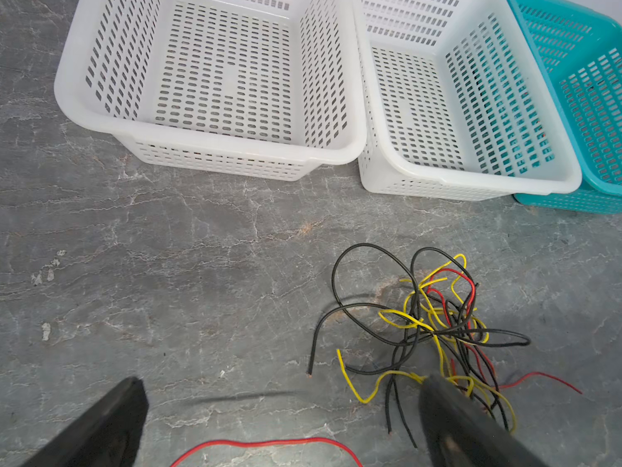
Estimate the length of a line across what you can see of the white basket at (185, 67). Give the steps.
True span ≈ 27.0 cm
Opposite edges: (54, 84), (361, 84)
Apparent span = 361 - 54 = 307 px
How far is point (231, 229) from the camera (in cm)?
32.1
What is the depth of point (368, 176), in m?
0.349
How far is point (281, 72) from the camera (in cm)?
40.7
